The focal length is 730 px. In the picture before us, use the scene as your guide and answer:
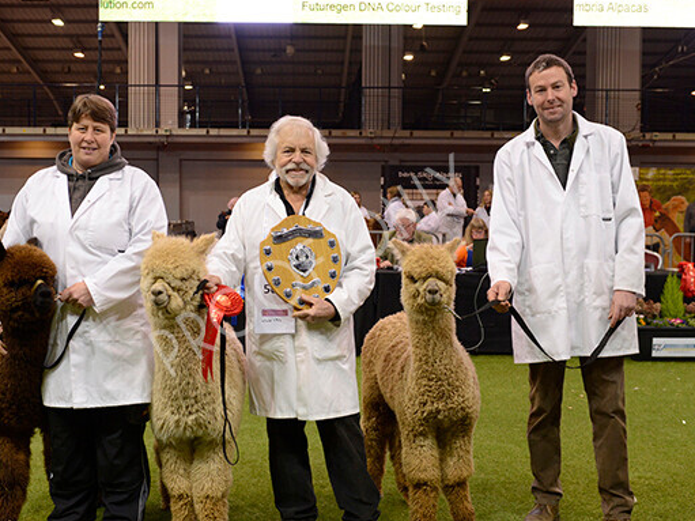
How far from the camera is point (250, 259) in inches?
117

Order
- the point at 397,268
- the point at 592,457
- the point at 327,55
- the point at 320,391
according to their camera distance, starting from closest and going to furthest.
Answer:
the point at 320,391, the point at 592,457, the point at 397,268, the point at 327,55

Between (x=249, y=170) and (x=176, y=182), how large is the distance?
1.78m

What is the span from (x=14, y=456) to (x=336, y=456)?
1326mm

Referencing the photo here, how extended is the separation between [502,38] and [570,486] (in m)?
19.6

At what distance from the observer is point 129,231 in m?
2.95

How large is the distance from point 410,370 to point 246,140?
13.6 metres

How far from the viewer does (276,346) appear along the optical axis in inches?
114

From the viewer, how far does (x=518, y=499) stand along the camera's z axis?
3584 mm

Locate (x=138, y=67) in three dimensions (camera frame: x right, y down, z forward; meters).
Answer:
(-4.62, -4.25, 15.82)

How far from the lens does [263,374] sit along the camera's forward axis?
115 inches

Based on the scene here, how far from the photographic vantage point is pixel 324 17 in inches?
387

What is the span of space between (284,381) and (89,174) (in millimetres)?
1174

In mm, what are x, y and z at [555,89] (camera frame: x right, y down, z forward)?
(847, -699, 3011)

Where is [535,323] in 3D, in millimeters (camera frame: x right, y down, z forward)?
(776, 260, 3047)

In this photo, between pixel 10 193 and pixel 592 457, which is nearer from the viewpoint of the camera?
pixel 592 457

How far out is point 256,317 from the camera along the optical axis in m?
2.90

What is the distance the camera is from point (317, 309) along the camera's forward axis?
276cm

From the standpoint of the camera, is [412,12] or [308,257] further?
[412,12]

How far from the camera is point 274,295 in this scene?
289cm

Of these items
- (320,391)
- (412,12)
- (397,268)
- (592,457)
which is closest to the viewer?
(320,391)

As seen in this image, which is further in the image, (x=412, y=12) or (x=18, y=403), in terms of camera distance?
(x=412, y=12)

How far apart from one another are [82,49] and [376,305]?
60.8ft
